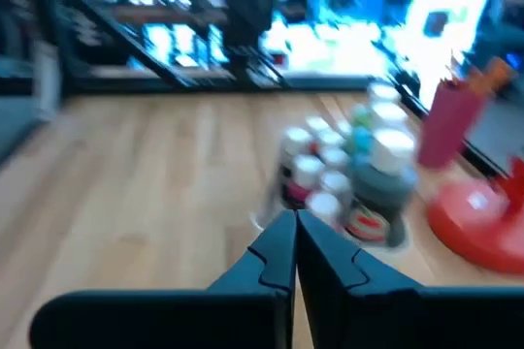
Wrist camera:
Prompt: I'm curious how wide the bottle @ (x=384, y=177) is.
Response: 1.8in.

